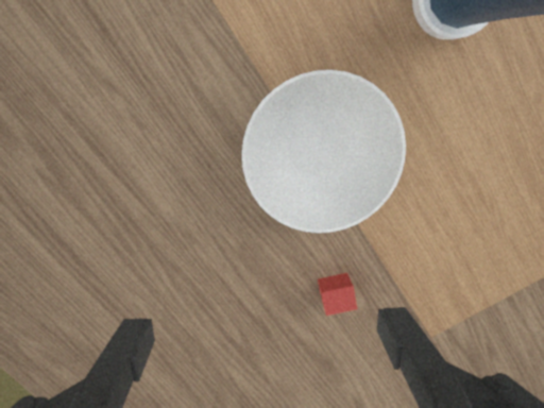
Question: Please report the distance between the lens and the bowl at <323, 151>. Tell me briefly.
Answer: Depth: 0.444 m.

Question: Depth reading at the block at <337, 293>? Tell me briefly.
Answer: The depth is 0.475 m.

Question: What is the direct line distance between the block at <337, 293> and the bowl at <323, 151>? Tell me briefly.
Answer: Approximately 0.184 m.

